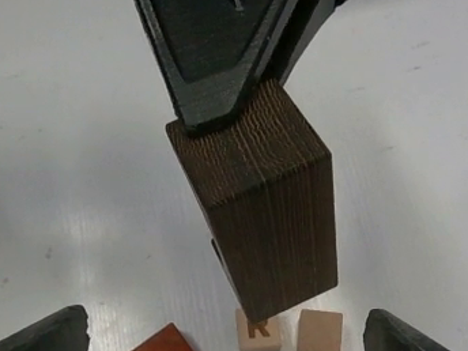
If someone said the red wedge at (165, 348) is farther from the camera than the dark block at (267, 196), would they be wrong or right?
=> right
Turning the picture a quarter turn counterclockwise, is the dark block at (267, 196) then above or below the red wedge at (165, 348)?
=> above
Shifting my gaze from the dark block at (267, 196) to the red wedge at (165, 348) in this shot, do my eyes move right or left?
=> left
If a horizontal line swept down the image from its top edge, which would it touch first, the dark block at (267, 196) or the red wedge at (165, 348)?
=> the dark block
